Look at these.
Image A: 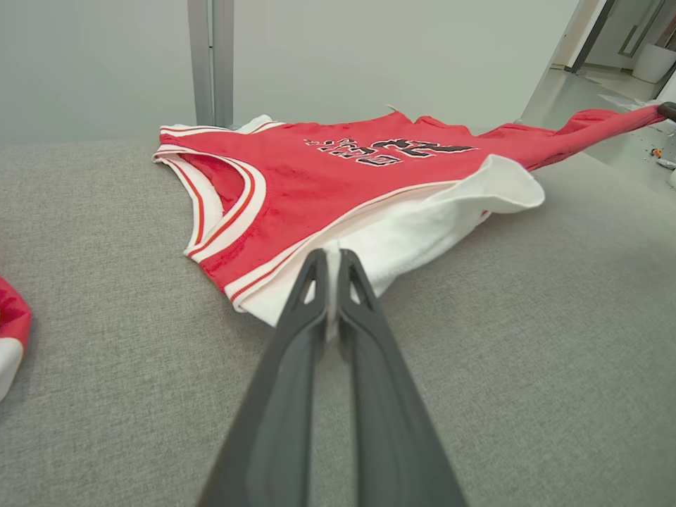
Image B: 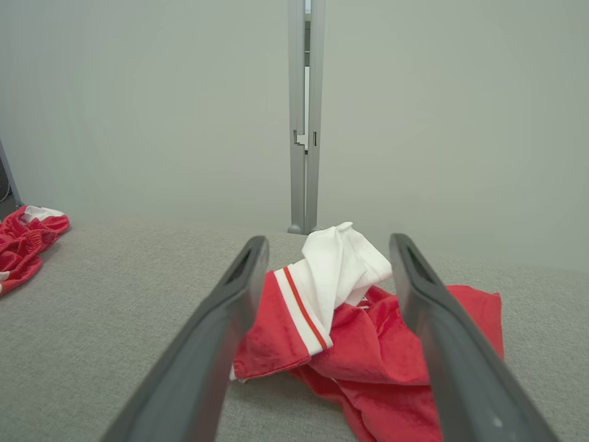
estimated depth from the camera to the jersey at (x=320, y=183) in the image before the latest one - 29.8 cm
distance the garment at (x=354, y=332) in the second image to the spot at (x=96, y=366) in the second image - 22.9 cm
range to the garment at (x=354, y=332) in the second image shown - 21.6 cm
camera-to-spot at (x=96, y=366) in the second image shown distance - 27.3 cm
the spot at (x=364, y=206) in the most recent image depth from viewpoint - 79.4 cm
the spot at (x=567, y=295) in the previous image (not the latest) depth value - 29.4 cm
